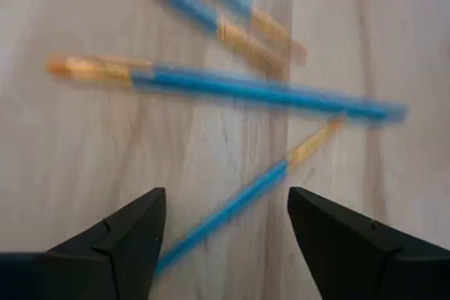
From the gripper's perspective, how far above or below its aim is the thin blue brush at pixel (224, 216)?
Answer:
Down by 1.0 cm
